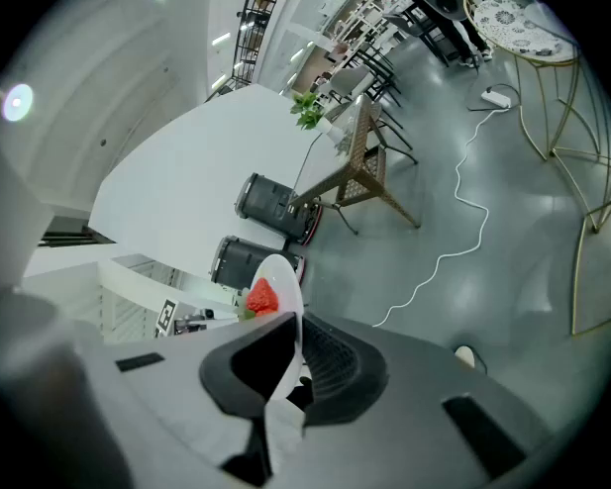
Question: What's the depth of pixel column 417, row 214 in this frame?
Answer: 0.82 m

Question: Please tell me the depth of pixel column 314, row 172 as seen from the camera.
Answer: 0.81 m

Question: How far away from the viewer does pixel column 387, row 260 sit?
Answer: 0.92 m

